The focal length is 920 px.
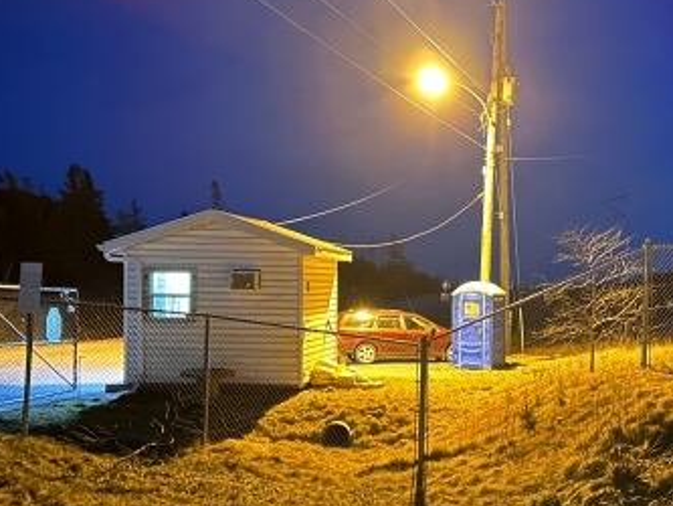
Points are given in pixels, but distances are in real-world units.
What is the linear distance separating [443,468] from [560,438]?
146 cm

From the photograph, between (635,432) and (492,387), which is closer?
(635,432)

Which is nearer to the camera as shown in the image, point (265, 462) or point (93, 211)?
point (265, 462)

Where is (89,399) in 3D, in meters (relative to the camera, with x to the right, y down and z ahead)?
(-3.87, 2.34, 16.21)

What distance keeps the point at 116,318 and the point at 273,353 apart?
75.7 feet

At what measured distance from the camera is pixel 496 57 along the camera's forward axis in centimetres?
2259

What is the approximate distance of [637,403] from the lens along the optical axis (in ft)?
32.8

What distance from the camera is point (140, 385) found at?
17526 mm

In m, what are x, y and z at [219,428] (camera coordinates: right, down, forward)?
(-1.62, 2.51, 14.17)

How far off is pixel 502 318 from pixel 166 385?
8.04 m

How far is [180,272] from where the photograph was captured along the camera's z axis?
18093mm

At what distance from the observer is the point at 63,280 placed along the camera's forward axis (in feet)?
210

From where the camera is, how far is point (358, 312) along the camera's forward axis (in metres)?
23.3

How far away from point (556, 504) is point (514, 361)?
14012mm

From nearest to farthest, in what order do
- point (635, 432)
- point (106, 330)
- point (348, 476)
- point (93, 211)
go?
point (635, 432) < point (348, 476) < point (106, 330) < point (93, 211)

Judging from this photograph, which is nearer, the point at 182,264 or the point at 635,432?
the point at 635,432

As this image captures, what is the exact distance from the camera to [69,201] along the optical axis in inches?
2839

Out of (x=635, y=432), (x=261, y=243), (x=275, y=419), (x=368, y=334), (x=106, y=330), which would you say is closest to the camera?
(x=635, y=432)

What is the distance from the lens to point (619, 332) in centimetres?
1963

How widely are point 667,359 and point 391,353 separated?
11.5m

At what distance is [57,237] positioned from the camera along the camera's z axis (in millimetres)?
67656

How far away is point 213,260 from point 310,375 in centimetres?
280

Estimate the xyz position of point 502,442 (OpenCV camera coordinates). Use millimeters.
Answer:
(2030, 2313, 11301)
